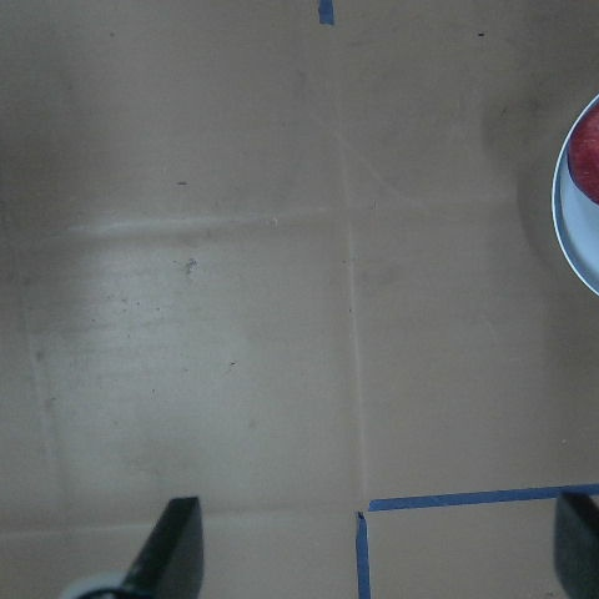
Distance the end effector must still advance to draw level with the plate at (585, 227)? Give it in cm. 27.3 centimetres
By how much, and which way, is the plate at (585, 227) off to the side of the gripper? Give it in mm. 171 millimetres right
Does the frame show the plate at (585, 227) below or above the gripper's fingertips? above
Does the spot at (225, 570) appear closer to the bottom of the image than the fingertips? yes
